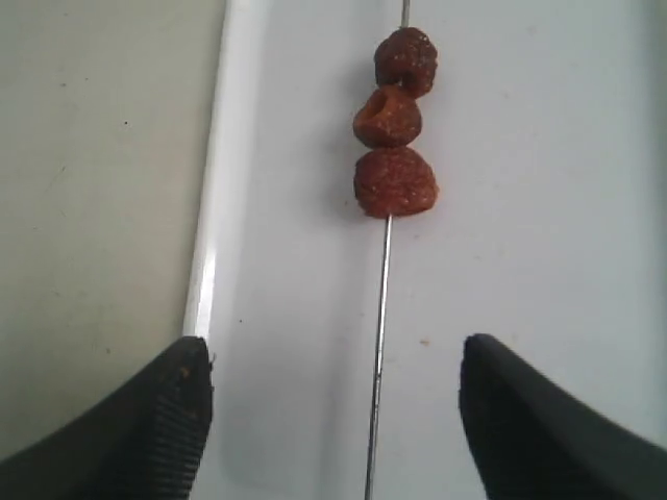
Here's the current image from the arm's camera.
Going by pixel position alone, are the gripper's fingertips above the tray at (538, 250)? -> No.
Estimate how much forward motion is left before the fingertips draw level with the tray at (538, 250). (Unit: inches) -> Approx. 2 inches.
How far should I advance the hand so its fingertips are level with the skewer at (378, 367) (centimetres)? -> Approx. 6 centimetres.
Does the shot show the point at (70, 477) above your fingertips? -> No.
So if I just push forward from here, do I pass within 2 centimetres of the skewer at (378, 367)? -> No.
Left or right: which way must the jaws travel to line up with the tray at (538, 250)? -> Right.
